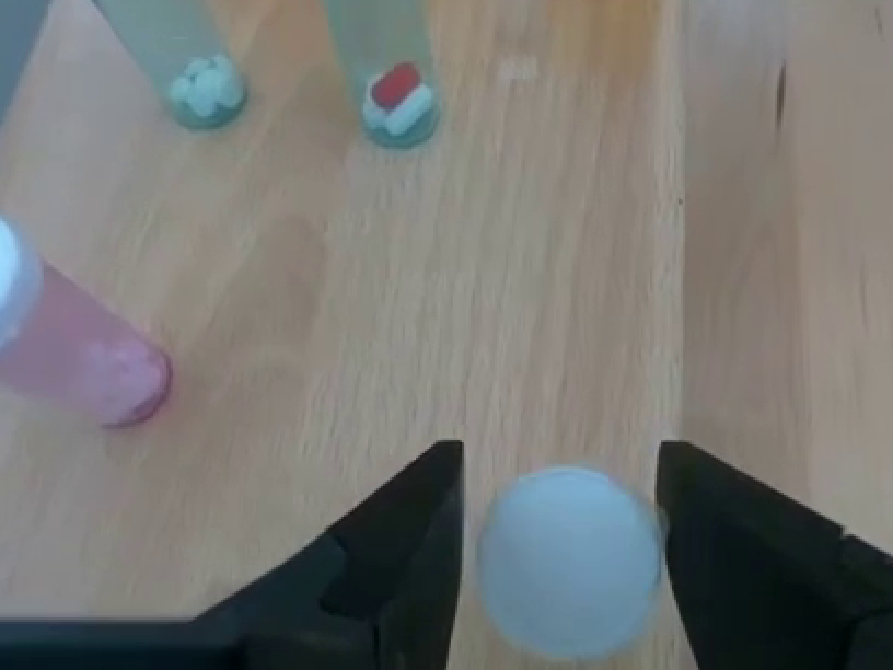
Lining the jaws up with the pink bottle seen at x=9, y=329 requires a translation of 4 in left and 1 in up.
The picture puts the white-capped bottle seen at x=567, y=563 at a depth of 4 in.
